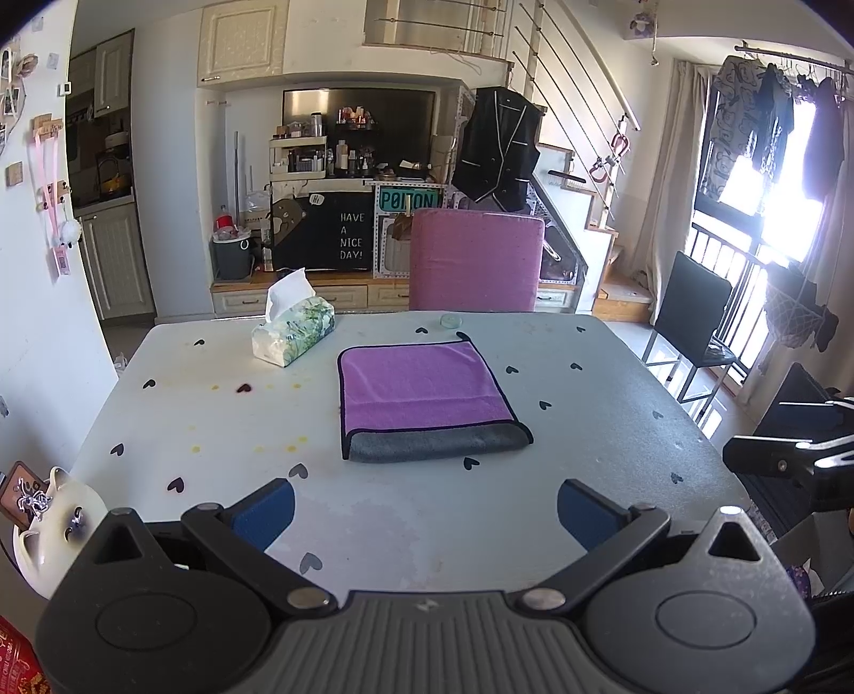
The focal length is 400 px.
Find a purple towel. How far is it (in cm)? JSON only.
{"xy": [422, 385], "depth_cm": 71.6}
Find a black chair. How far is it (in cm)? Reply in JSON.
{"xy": [689, 321], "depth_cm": 161.9}
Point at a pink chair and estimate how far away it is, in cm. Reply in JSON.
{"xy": [475, 262], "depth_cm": 205.4}
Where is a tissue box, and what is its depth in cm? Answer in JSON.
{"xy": [294, 337], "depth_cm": 71.5}
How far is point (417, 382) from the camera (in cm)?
71.8
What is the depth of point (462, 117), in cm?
174.7
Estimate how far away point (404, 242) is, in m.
2.151
